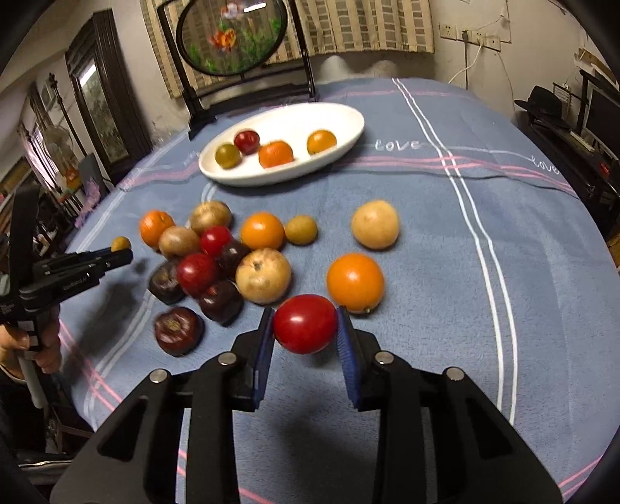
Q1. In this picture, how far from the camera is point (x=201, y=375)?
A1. About 2.5 inches.

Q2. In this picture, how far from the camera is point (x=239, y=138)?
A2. About 12.7 inches.

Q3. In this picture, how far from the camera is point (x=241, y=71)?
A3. About 18.3 inches.

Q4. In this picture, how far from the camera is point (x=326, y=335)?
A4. About 4.2 inches.

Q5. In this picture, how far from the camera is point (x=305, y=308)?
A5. About 4.2 inches.

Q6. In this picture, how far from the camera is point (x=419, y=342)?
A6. About 5.2 inches.

